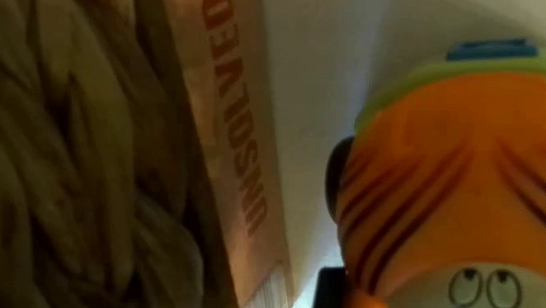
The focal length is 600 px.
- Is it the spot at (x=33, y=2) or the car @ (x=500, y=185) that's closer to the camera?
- The spot at (x=33, y=2), I think.
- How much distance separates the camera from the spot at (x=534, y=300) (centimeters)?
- The spot at (x=534, y=300) sits about 12.2 centimeters away.
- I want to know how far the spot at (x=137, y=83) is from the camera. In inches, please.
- About 4.8 inches.
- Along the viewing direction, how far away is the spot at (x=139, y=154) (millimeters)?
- Its depth is about 121 millimeters.
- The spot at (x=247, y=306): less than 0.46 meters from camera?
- Yes.
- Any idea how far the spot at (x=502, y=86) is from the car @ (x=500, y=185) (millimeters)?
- They're about 25 millimeters apart.
